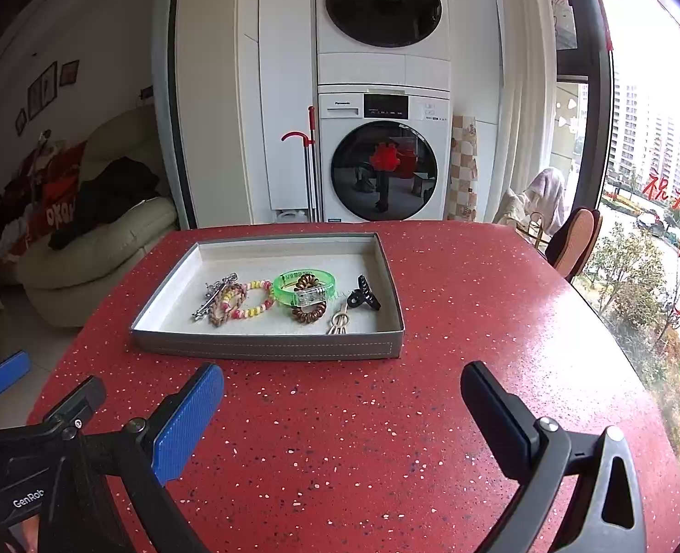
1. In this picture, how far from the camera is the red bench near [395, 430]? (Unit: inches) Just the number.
8
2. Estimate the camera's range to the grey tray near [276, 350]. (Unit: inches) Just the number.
10
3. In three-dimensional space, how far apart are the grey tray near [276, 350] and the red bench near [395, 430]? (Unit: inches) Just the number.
5
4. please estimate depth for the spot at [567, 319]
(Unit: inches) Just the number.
11
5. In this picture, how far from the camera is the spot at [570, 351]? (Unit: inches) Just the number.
10
